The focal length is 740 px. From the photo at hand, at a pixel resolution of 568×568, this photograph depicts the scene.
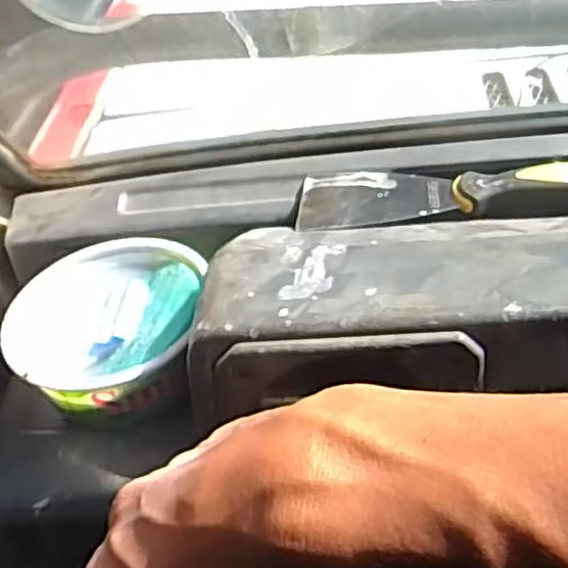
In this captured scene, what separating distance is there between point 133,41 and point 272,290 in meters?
0.338

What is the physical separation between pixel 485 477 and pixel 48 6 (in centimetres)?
45.3

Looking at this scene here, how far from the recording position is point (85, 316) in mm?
451

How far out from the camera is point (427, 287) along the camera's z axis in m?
0.330

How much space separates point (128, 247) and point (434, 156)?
0.203m

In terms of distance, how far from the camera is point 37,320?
444 mm

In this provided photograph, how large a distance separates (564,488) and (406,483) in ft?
0.118

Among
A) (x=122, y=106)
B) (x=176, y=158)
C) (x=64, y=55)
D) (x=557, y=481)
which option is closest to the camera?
(x=557, y=481)

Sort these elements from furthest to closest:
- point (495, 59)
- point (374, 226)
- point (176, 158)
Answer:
point (495, 59), point (176, 158), point (374, 226)

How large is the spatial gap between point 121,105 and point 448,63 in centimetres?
32.9

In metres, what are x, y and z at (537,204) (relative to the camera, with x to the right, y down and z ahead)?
(0.151, -0.047, 0.419)

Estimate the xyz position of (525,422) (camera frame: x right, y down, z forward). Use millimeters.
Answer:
(58, 33, 175)

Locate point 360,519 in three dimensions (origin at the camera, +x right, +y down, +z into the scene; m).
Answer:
(0.018, 0.054, 0.175)

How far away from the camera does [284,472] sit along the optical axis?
18.8cm

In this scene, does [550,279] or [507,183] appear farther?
[507,183]

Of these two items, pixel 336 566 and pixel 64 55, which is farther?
pixel 64 55

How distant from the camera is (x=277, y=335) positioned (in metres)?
0.318

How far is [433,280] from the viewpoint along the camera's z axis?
1.099ft

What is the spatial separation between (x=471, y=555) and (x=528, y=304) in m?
0.168

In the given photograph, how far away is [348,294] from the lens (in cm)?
33.3

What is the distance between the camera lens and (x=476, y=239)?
374mm

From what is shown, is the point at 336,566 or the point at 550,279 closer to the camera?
the point at 336,566

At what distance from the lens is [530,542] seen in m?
0.158
